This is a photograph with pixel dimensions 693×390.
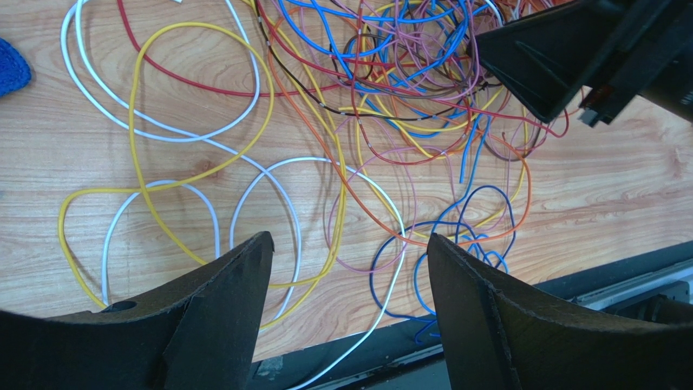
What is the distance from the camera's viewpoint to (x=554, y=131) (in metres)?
0.34

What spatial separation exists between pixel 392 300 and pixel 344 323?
0.132 feet

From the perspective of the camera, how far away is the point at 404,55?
0.818 feet

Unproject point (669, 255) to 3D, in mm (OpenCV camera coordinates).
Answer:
(459, 83, 502)

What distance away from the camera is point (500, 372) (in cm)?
7.7

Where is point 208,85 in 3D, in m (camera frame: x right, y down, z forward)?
(-0.079, -0.062, 0.194)

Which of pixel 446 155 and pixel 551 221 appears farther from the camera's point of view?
pixel 551 221

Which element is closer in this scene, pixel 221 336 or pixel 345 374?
pixel 221 336

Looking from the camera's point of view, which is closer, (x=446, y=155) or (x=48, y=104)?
(x=48, y=104)

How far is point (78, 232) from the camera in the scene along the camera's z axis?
168 millimetres

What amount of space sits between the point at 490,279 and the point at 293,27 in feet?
0.58

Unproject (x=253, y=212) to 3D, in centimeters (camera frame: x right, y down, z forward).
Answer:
(-5.8, 0.8, 20.8)

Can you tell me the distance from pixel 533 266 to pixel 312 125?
25.7 centimetres

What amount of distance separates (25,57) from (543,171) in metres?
0.38

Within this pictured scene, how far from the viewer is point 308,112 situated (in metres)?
0.22

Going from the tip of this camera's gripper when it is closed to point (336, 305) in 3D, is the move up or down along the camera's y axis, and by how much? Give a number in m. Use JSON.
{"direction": "down", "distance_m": 0.053}

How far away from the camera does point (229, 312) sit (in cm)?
9.7

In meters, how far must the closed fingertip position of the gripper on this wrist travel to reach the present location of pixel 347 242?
0.09

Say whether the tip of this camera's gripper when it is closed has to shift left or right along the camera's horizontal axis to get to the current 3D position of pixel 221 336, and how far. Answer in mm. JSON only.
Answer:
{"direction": "left", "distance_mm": 33}

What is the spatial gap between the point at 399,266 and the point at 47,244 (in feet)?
0.66

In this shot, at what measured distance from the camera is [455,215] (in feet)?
0.93

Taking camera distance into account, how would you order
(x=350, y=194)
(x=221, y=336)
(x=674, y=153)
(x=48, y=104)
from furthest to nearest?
(x=674, y=153), (x=350, y=194), (x=48, y=104), (x=221, y=336)

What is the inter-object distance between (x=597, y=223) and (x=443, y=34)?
11.07 inches

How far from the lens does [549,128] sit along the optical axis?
336 mm

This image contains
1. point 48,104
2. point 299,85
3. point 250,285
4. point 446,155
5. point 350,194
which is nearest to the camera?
point 250,285

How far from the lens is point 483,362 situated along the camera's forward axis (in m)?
0.09

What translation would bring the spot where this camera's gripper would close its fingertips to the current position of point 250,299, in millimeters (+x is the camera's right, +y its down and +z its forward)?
(-33, 15, -32)
